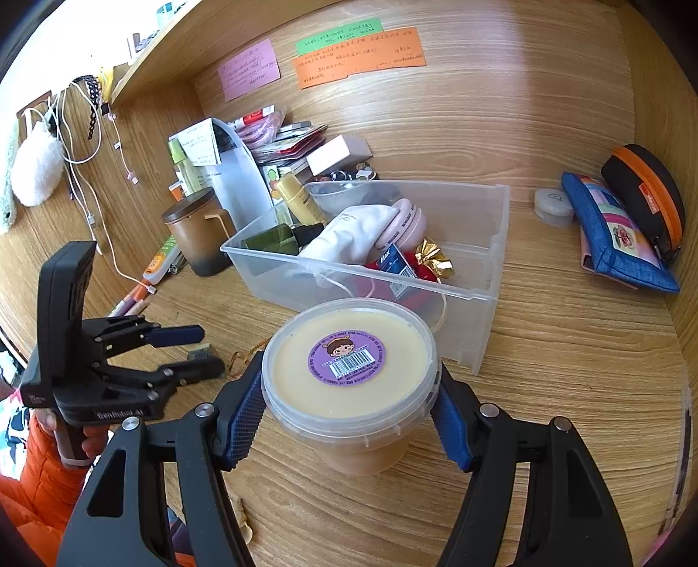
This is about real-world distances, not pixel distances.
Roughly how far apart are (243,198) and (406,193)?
27.3 centimetres

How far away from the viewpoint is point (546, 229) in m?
0.27

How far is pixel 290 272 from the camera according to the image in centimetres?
21.7

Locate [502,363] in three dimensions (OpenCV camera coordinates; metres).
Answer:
(0.118, 0.055, 0.172)

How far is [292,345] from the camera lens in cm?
10.5

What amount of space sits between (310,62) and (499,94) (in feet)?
0.94

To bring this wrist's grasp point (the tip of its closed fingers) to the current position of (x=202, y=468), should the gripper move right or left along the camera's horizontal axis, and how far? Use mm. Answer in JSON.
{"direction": "left", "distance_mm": 36}

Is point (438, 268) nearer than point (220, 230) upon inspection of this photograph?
Yes

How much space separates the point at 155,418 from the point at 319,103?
46.3cm

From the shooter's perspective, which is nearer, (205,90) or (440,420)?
(440,420)

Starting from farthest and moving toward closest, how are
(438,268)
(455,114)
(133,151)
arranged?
(133,151) > (455,114) > (438,268)

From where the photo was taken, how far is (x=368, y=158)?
0.40 metres

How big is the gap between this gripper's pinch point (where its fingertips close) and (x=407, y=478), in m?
0.09

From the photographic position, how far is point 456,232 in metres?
0.28

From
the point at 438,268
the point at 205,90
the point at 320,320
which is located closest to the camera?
the point at 320,320

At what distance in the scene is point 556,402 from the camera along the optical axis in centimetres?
13.3

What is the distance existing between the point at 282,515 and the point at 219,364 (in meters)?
0.12

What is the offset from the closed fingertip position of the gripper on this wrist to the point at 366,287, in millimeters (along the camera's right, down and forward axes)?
(13, -38, 47)

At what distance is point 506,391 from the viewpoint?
0.15 m

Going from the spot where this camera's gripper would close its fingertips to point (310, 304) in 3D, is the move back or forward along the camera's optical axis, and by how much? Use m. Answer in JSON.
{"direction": "forward", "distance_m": 0.113}

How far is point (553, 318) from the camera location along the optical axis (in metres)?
0.18

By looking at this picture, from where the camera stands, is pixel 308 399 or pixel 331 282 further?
pixel 331 282

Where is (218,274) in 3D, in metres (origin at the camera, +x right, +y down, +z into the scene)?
(-0.190, -0.023, 0.374)

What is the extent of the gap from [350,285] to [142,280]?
419mm

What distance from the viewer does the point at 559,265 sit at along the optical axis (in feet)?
0.74

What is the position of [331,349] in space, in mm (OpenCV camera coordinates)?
(-5, 23, 102)

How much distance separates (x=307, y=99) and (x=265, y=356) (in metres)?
0.44
